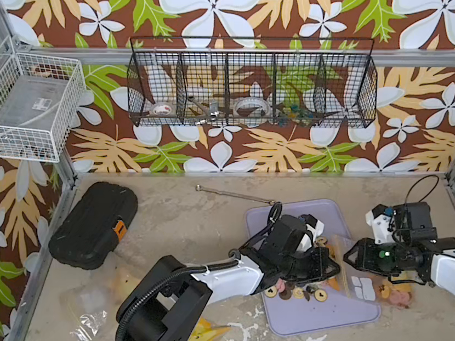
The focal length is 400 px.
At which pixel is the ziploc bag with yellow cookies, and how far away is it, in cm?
(81, 303), 92.6 cm
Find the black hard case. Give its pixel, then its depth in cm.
(98, 221), 103.8 cm
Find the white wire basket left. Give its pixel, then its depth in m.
(23, 106), 0.870 m
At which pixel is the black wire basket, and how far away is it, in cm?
(309, 82), 98.8 cm
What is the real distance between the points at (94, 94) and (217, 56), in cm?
35.5
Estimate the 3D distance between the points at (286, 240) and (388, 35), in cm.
55.2
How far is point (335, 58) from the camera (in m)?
0.940
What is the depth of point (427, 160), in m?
1.241
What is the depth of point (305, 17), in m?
0.897
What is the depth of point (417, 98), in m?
1.061
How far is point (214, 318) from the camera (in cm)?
93.8
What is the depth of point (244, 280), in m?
0.683
